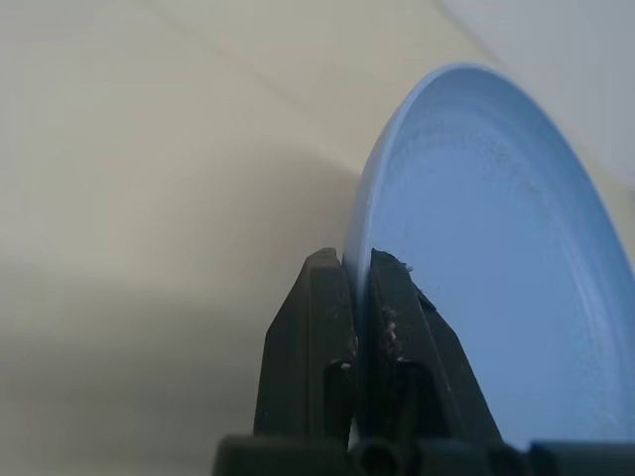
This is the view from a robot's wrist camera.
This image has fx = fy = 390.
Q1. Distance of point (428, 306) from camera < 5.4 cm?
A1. no

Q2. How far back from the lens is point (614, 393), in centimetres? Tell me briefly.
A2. Roughly 18.7 cm from the viewpoint.

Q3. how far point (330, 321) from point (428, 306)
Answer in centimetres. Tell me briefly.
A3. Just about 1.9 cm.

